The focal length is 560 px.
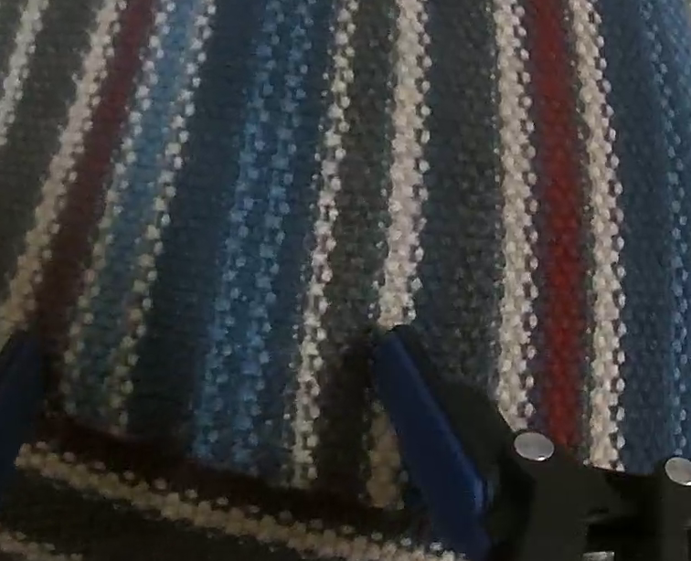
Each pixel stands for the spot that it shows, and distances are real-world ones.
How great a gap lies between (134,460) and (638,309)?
120 millimetres

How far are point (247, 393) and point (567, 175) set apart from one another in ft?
0.289

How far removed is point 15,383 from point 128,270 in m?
0.039

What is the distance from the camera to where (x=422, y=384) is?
100 millimetres

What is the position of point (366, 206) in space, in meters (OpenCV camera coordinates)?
(0.005, -0.016, 0.125)

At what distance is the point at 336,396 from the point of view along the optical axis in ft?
0.391

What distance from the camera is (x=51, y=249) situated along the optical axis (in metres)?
0.118

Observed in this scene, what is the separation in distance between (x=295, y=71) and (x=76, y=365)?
86mm

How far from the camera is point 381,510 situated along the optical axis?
0.389 ft

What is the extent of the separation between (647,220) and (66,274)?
0.140 m

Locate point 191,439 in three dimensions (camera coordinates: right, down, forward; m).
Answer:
(-0.032, 0.036, 0.116)

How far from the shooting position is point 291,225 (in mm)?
123

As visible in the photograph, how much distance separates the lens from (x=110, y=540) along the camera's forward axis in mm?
112

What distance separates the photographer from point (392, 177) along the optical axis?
125mm

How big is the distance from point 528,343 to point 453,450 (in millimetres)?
45

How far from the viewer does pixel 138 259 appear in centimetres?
12.0

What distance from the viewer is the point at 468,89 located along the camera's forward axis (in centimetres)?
12.8

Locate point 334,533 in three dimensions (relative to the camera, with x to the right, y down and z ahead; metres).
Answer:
(0.000, 0.056, 0.117)
